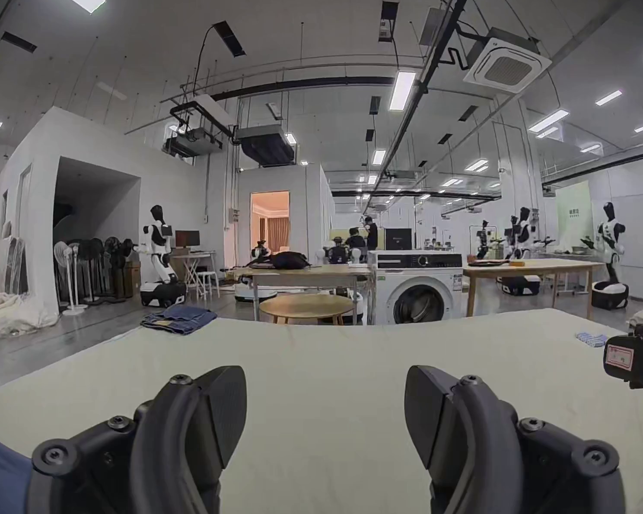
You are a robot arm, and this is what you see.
does pixel (296, 47) sit closer to the lens than pixel (517, 125) does
Write 1 for yes and 0 for no.
1

Compare the depth of pixel (233, 293) and pixel (335, 172); which is closer to the camera?
pixel (233, 293)

How far away does pixel (251, 319) sit from the point where this was shot? Roughly is fine.
roughly 3.0 m

Where along the depth axis is pixel (195, 132), counting from the camera? Roughly is fine.
roughly 4.6 m

